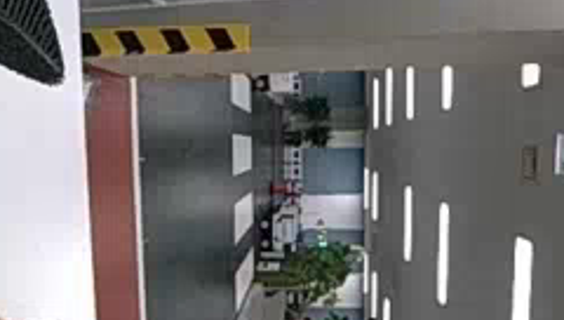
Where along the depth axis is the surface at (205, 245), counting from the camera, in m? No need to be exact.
4.99 metres

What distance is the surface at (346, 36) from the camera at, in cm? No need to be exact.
205 centimetres

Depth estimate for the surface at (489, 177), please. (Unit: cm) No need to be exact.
481 centimetres

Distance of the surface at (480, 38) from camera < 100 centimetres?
No

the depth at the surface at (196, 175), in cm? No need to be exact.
463 centimetres

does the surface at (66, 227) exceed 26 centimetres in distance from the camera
Yes

